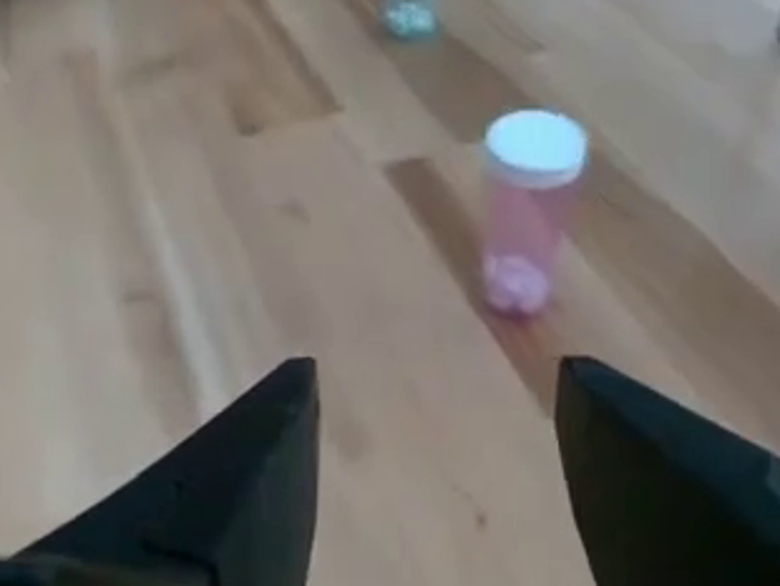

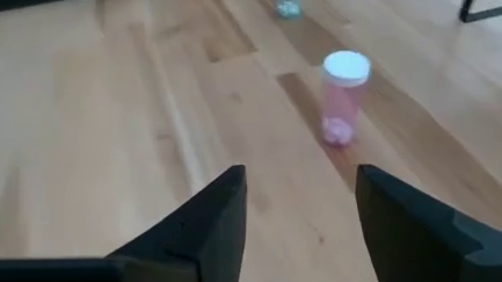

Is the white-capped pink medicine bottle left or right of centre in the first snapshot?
right
